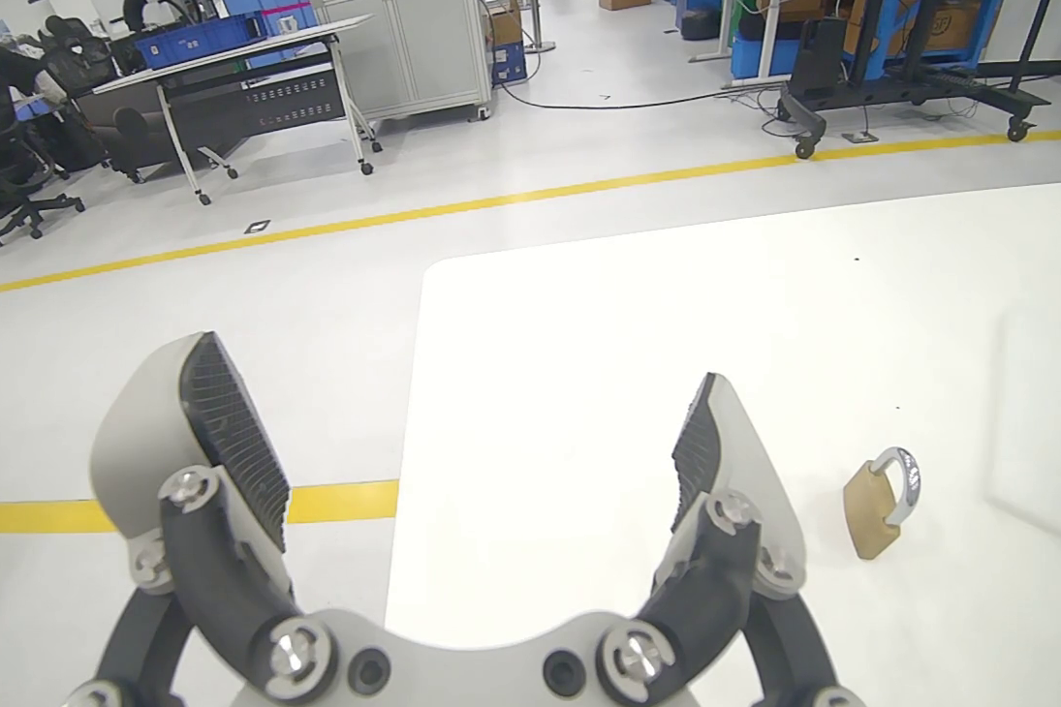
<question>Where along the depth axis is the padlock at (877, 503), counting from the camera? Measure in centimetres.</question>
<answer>Approximately 23.5 cm.</answer>
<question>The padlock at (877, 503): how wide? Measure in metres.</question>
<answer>My estimate is 0.035 m.</answer>
